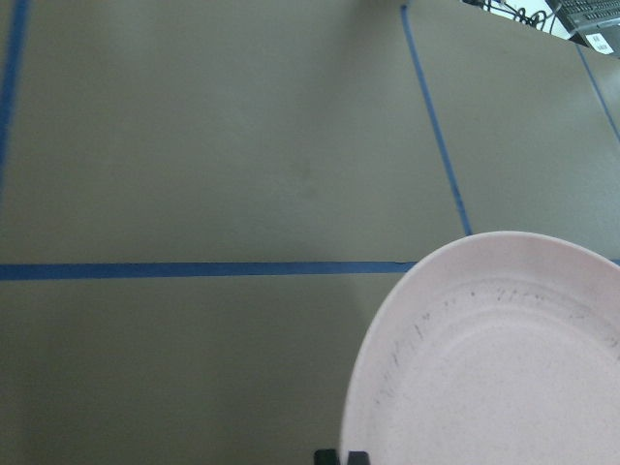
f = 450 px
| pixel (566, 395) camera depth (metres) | 0.23 |
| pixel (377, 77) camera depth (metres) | 0.48 |
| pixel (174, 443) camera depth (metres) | 0.26 |
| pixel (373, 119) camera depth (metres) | 0.45 |
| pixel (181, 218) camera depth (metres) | 0.32 |
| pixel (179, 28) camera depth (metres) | 0.38 |
